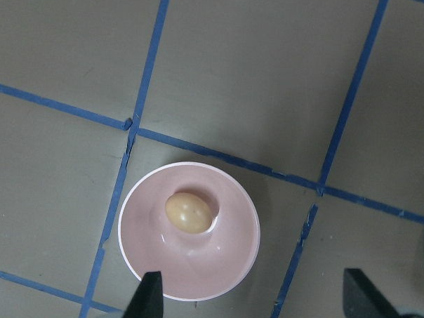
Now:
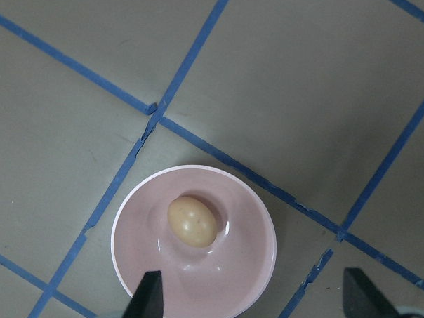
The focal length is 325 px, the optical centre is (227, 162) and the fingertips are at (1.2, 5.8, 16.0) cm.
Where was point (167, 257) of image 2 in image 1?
[175, 249]
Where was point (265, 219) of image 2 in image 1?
[245, 196]
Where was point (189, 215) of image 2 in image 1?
[184, 208]
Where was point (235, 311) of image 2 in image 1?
[238, 279]
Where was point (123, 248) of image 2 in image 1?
[133, 251]
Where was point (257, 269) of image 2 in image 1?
[250, 239]
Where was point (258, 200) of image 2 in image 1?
[235, 181]
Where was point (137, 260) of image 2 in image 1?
[148, 257]
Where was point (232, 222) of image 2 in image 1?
[222, 204]
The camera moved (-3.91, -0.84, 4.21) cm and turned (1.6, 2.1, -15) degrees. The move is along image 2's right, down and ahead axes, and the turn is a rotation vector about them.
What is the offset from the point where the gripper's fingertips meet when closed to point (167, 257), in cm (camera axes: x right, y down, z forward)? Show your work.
Same point in image 1: (175, 249)
Lens distortion: small
Corrected for the turn = (175, 249) rotated by (-1.6, -2.1, 15) degrees = (140, 241)
Shift in x = 140 - 167 = -27 px
Pixels from centre = 140 - 227 = -87 px
Depth = (focal length · move right - pixels from centre · move ahead) / shift = (325 · (-3.91) - (-87) · 4.21) / (-27) = (-1270.75 - (-366.27)) / (-27) = -904.48 / (-27) = 33.5 cm
Right of the camera = (x - centre x) · depth / focal length = (167 - 227) · 33.5 / 325 = -6.2 cm
Down from the camera = (y - centre y) · depth / focal length = (257 - 162) · 33.5 / 325 = 9.8 cm
From the fingertips = (right, down, depth) - fingertips = (-6.2, 9.8, 33.5) - (1.2, 5.8, 16.0) = (-7.4, 4.0, 17.5) cm
Between the fingers? no
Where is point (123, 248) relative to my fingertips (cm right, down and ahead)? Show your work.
Same point in image 1: (133, 251)
Lens distortion: small
Corrected for the turn = (133, 251) rotated by (-1.6, -2.1, 15) degrees = (98, 232)
Shift in x = 98 - 123 = -25 px
Pixels from centre = 98 - 227 = -129 px
Depth = (focal length · move right - pixels from centre · move ahead) / shift = (325 · (-3.91) - (-129) · 4.21) / (-25) = (-1270.75 - (-543.09)) / (-25) = -727.66 / (-25) = 29.1 cm
Right of the camera = (x - centre x) · depth / focal length = (123 - 227) · 29.1 / 325 = -9.3 cm
Down from the camera = (y - centre y) · depth / focal length = (248 - 162) · 29.1 / 325 = 7.7 cm
From the fingertips = (right, down, depth) - fingertips = (-9.3, 7.7, 29.1) - (1.2, 5.8, 16.0) = (-10.5, 1.9, 13.1) cm
Between the fingers? no
